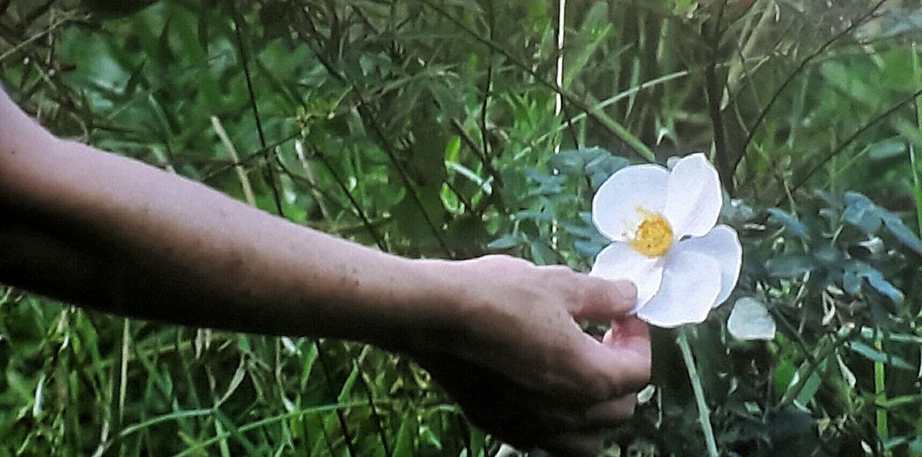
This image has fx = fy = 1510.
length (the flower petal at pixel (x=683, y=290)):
50 millimeters.
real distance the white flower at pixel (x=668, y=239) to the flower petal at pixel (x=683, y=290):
31 millimeters.
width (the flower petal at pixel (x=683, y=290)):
34 millimeters.
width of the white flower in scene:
95 millimeters.
